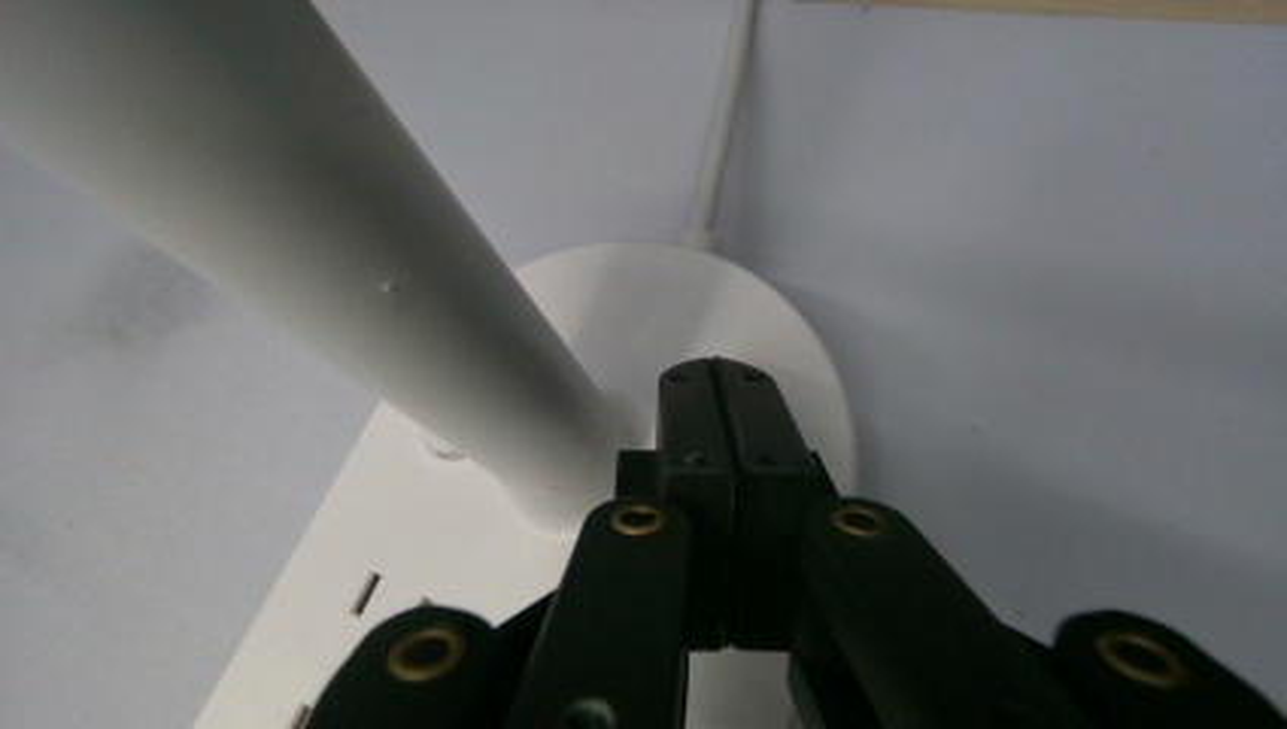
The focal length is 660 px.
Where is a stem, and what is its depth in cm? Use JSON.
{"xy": [289, 229], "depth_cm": 5.2}
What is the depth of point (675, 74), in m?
0.21
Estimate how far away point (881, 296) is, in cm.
15.6
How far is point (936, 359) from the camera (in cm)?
14.6
